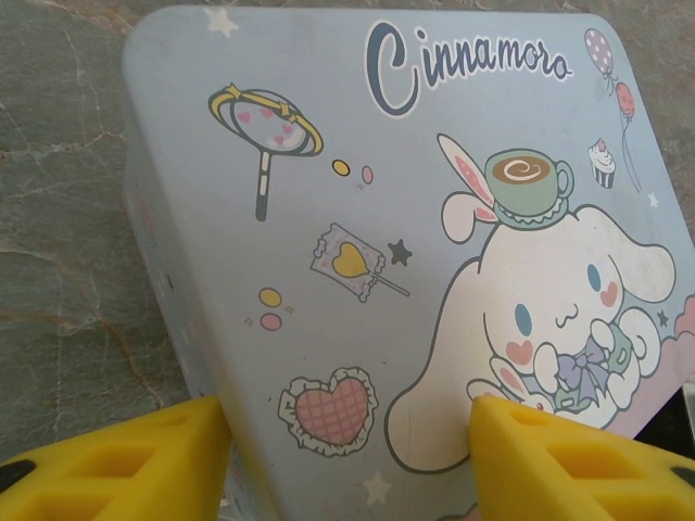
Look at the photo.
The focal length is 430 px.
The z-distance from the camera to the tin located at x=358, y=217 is 9 cm.
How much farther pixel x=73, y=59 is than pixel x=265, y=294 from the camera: 5 cm.
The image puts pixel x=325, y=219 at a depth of 9 cm.
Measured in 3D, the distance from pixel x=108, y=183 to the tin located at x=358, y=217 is 9 cm.
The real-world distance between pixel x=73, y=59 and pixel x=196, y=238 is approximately 10 cm.
